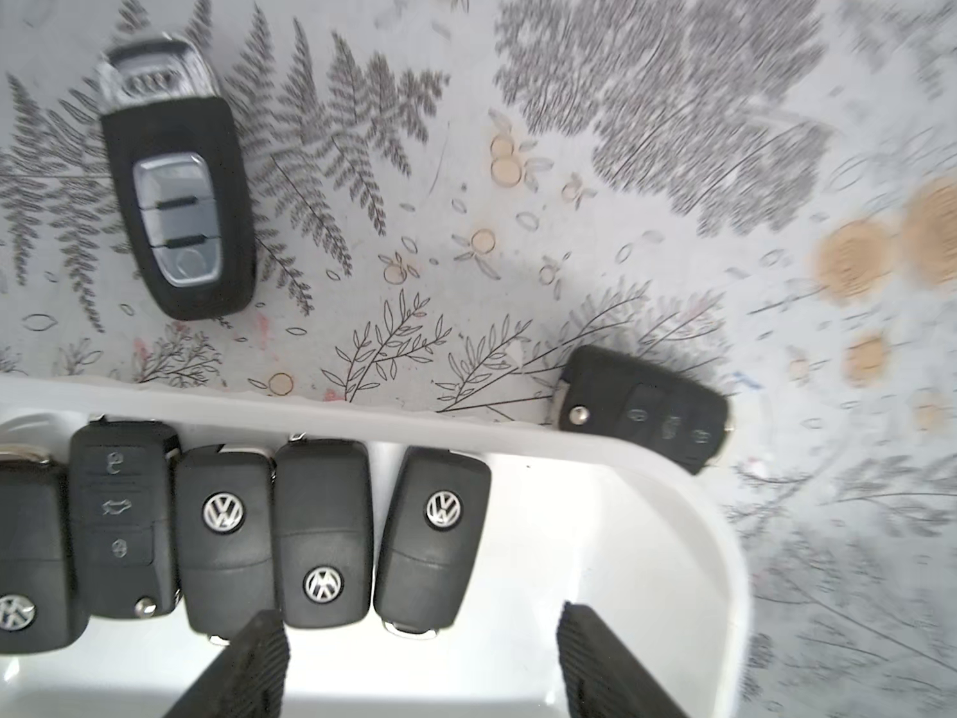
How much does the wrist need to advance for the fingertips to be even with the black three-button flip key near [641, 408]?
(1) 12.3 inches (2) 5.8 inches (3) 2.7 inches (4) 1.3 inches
3
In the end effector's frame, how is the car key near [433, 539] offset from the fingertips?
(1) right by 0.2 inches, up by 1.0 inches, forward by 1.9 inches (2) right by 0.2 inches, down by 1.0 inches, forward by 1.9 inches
2
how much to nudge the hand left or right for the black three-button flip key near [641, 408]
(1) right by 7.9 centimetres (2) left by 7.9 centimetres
1
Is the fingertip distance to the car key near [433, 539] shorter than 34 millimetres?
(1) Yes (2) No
2
